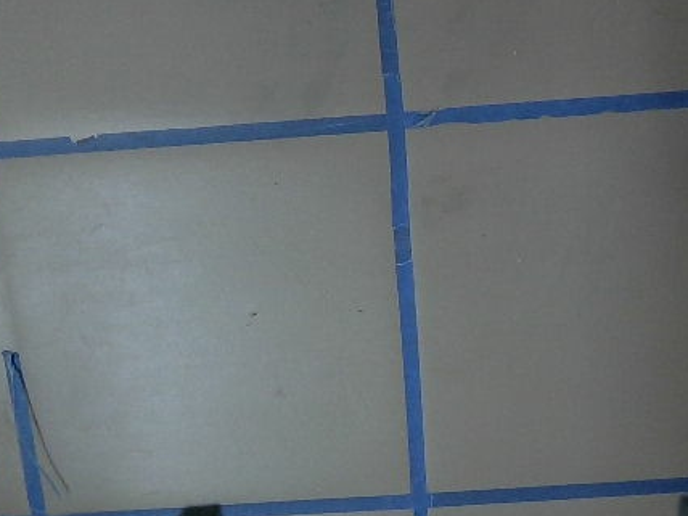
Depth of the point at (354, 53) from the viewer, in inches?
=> 16.9 in
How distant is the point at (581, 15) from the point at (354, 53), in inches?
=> 5.1 in
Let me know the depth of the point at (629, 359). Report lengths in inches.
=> 17.8 in
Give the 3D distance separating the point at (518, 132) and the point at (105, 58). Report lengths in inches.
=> 9.6 in
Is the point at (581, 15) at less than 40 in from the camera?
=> yes
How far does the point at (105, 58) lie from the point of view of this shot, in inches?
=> 17.3 in
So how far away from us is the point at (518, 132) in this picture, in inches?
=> 17.0 in
